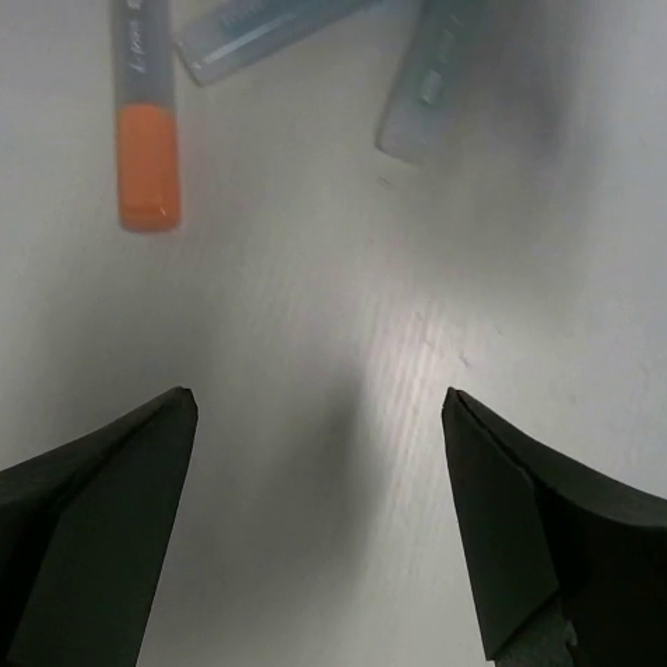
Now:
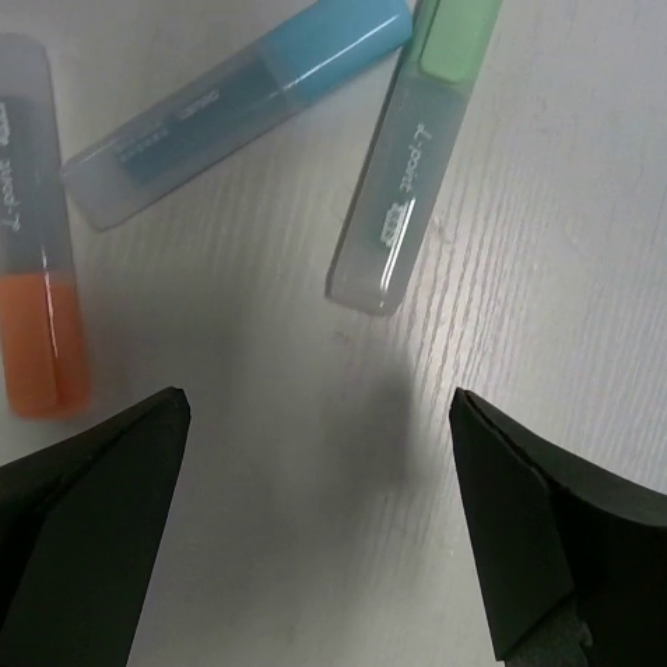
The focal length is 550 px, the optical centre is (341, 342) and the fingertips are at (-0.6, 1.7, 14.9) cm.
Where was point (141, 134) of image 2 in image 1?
[242, 7]
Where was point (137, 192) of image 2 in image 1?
[233, 54]
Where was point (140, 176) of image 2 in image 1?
[236, 41]
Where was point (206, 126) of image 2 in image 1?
[291, 5]
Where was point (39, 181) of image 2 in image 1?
[160, 41]
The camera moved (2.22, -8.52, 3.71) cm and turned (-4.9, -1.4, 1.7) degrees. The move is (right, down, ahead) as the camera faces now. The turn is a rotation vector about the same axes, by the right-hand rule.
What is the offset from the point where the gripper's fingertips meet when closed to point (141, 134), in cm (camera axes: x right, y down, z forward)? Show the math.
Match in image 1: (242, 7)
Lens distortion: small
Corrected for the turn = (242, 7) rotated by (4.9, 1.4, -1.7) degrees = (239, -56)
Disparity in y = -56 − 134 = -190 px
Pixels from centre = -56 − 342 = -398 px
Depth = (focal length × move down − pixels from centre × move ahead) / disparity = (550 × (-8.52) − (-398) × 3.71) / (-190) = (-4686 − (-1476.58)) / (-190) = -3209.42 / (-190) = 16.9 cm
Right of the camera = (x − centre x) × depth / focal length = (141 − 341) × 16.9 / 550 = -6.1 cm
Down from the camera = (y − centre y) × depth / focal length = (134 − 342) × 16.9 / 550 = -6.4 cm
From the fingertips = (right, down, depth) − fingertips = (-6.1, -6.4, 16.9) − (-0.6, 1.7, 14.9) = (-5.5, -8.1, 2.0) cm
If I closed now, would that point be between the fingertips? no
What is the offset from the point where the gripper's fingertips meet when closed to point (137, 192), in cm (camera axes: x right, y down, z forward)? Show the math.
Match in image 1: (233, 54)
Lens distortion: small
Corrected for the turn = (233, 54) rotated by (4.9, 1.4, -1.7) degrees = (232, -4)
Disparity in y = -4 − 192 = -196 px
Pixels from centre = -4 − 342 = -346 px
Depth = (focal length × move down − pixels from centre × move ahead) / disparity = (550 × (-8.52) − (-346) × 3.71) / (-196) = (-4686 − (-1283.66)) / (-196) = -3402.34 / (-196) = 17.4 cm
Right of the camera = (x − centre x) × depth / focal length = (137 − 341) × 17.4 / 550 = -6.5 cm
Down from the camera = (y − centre y) × depth / focal length = (192 − 342) × 17.4 / 550 = -4.7 cm
From the fingertips = (right, down, depth) − fingertips = (-6.5, -4.7, 17.4) − (-0.6, 1.7, 14.9) = (-5.9, -6.4, 2.5) cm
If I closed now, would that point be between the fingertips? no
